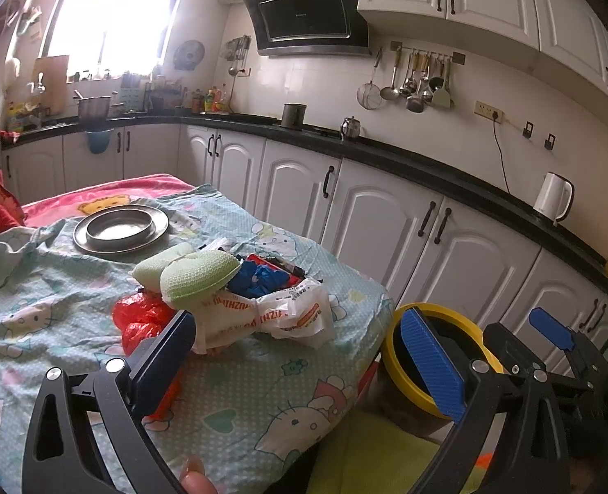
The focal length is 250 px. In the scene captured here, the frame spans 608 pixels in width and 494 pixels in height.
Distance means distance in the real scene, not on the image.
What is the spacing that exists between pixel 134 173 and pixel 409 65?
1.77 metres

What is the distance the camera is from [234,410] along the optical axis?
0.619 ft

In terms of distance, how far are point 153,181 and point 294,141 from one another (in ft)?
1.91

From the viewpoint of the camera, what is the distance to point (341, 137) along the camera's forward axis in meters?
1.32

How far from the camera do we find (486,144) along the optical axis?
37.75 inches

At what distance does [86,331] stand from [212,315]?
168 mm

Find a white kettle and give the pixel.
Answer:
(554, 197)

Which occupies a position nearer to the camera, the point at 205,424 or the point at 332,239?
the point at 205,424

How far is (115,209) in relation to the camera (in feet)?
1.39

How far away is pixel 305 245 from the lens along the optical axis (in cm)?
49.2

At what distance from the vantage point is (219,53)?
1763 millimetres

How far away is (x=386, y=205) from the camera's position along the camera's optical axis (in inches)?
33.20

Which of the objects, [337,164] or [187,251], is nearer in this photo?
[187,251]

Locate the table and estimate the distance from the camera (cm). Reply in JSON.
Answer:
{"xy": [255, 378], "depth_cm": 22.3}

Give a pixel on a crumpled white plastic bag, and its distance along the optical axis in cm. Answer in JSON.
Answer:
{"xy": [287, 312], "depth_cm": 23.8}

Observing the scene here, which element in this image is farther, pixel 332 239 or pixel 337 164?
pixel 332 239

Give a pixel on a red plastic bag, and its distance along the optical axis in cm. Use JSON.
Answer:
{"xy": [140, 316], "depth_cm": 20.2}

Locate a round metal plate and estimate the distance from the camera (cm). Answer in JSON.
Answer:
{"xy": [121, 230], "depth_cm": 38.6}

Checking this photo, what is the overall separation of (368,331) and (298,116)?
1307 millimetres

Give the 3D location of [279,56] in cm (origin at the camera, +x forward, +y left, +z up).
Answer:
(148.1, 17.1, 141.2)

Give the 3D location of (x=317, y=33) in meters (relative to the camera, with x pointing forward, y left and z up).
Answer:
(1.150, -0.100, 1.320)

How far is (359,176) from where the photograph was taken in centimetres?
87.4
